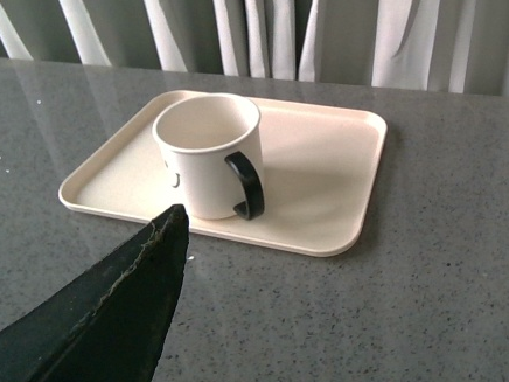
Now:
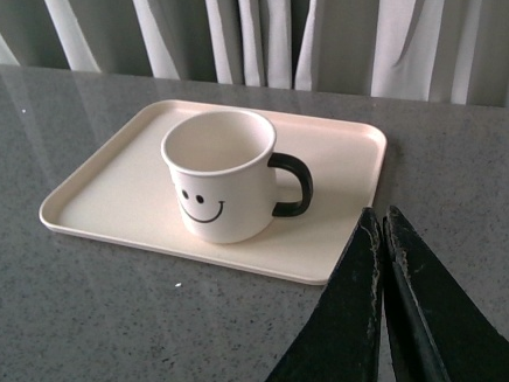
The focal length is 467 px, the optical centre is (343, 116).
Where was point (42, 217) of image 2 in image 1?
[62, 198]
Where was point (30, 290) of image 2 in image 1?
[53, 262]
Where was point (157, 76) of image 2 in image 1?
[165, 69]
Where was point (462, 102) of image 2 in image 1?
[460, 91]
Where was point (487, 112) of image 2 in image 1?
[483, 100]
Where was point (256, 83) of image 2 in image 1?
[261, 75]
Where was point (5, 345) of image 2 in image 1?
[32, 310]
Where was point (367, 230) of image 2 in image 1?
on the gripper
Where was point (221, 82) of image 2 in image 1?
[227, 74]
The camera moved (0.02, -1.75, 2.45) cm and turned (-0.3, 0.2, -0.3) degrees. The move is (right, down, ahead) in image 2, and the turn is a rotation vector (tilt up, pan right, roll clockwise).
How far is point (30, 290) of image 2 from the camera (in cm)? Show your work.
In image 1: (53, 262)
Lens distortion: small
Without the rotation = (53, 262) rotated by (0.3, -0.2, 0.3) degrees = (50, 258)
Shift in y = 258 - 290 = -32 px
Pixels from centre = 258 - 116 = 142 px
Depth = (focal length · move down - pixels from centre · move ahead) / shift = (467 · (-1.75) - 142 · 2.45) / (-32) = (-817.25 - 347.9) / (-32) = -1165.15 / (-32) = 36.4 cm
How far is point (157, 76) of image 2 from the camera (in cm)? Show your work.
In image 1: (165, 69)
Lens distortion: small
Without the rotation = (165, 69) rotated by (0.3, -0.2, 0.3) degrees = (163, 66)
Shift in y = 66 - 76 = -10 px
Pixels from centre = 66 - 116 = -50 px
Depth = (focal length · move down - pixels from centre · move ahead) / shift = (467 · (-1.75) - (-50) · 2.45) / (-10) = (-817.25 - (-122.5)) / (-10) = -694.75 / (-10) = 69.5 cm
